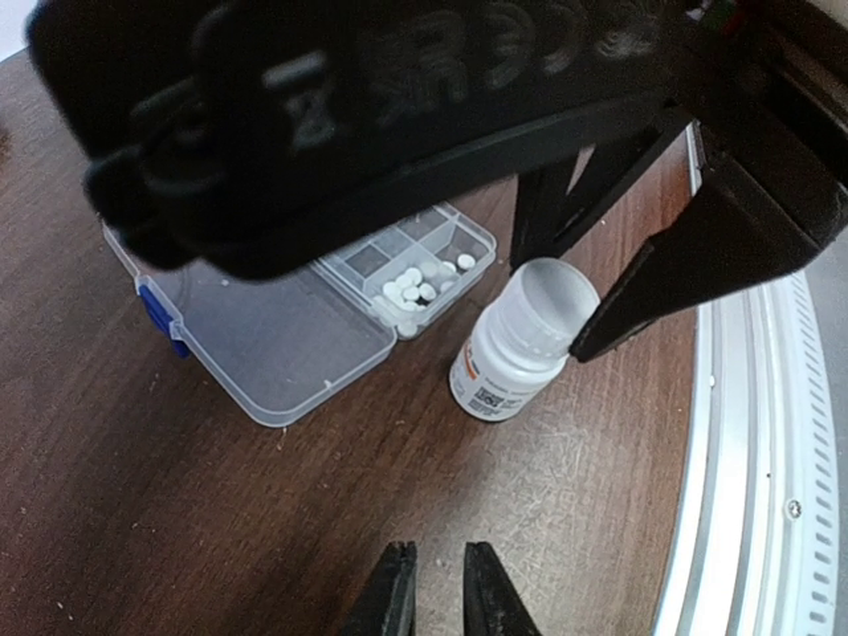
Q: Would the blue latch be cut away before the middle if you cropped the photo bit by bit from its right side?
A: no
Q: If the robot turns its camera a little to the left, does the blue latch move toward the middle of the view?
A: yes
